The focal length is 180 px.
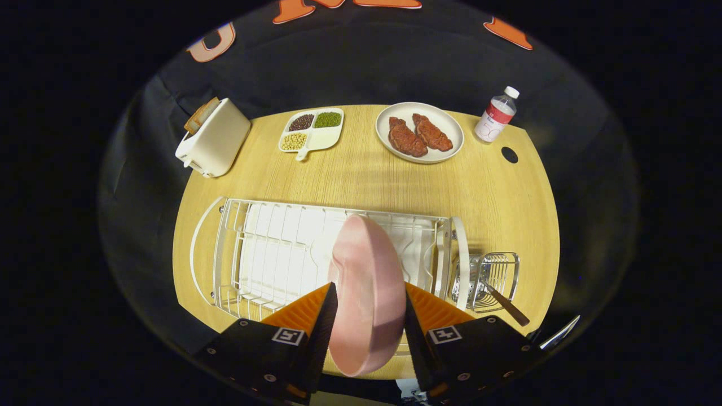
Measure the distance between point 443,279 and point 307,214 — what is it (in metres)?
0.253

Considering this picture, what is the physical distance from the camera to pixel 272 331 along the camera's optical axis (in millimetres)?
60

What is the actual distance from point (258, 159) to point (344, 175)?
0.233 metres

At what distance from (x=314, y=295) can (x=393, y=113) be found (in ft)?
1.396

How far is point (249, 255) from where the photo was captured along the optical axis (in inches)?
11.98

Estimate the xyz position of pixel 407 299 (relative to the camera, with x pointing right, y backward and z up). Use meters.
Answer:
(0.028, -0.109, -0.069)

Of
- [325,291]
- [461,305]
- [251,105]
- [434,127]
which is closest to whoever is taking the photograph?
[325,291]

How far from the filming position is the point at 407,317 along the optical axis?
96 mm

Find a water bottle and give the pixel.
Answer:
[496,115]

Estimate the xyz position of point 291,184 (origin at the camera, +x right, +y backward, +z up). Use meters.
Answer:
(-0.149, -0.345, 0.060)

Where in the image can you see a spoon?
(508, 307)

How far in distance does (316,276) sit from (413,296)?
0.214 m

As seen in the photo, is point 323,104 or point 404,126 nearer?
point 404,126

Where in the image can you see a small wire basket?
(499, 270)

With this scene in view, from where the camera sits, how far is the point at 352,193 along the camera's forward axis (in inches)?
12.94

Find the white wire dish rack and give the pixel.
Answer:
(271,254)

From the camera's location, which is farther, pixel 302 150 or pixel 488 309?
pixel 302 150

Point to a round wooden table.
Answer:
(361, 180)

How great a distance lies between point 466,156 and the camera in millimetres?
339

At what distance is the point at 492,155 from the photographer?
0.337m

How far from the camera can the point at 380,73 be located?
345mm

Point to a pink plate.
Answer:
(366, 282)

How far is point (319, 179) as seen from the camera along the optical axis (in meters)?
0.344
